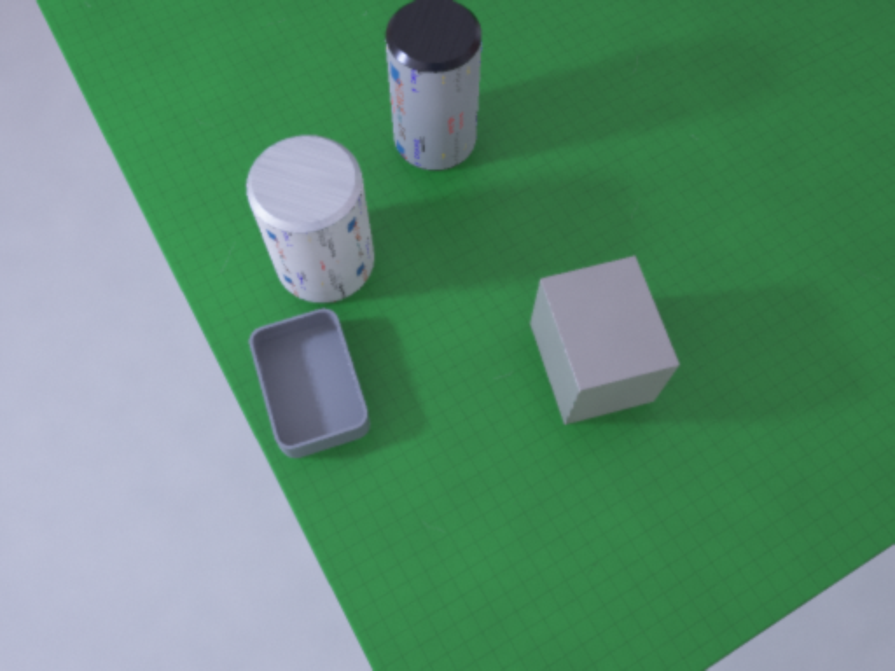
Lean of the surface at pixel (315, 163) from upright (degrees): 90
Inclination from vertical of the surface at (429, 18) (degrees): 90
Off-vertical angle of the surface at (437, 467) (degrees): 90
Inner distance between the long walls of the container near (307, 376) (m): 0.06
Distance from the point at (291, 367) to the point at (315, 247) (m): 0.10
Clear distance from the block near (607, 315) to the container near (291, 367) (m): 0.13
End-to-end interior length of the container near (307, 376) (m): 0.09
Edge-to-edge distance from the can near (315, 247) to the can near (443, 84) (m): 0.07
